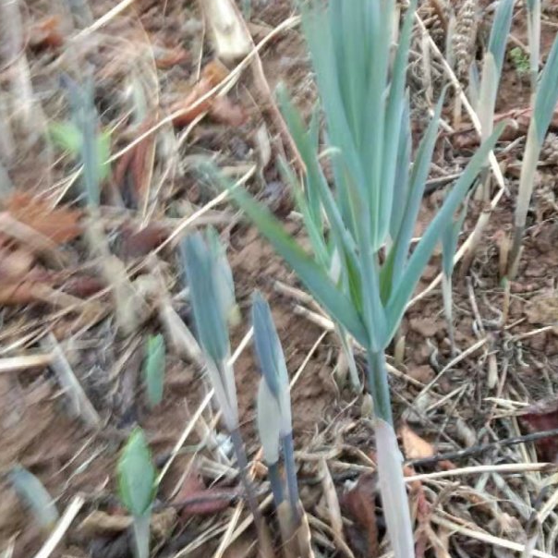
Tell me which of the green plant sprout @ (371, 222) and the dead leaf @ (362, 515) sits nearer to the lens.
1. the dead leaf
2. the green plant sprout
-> 2
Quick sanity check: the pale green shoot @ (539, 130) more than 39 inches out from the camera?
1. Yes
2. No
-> 2
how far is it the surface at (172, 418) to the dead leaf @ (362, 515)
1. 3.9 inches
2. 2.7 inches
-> 1
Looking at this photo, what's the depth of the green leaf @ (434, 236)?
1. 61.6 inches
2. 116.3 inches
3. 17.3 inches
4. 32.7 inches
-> 3
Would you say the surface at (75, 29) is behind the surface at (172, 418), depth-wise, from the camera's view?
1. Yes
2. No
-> 1
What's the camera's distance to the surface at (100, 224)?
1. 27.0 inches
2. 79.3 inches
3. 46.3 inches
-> 1
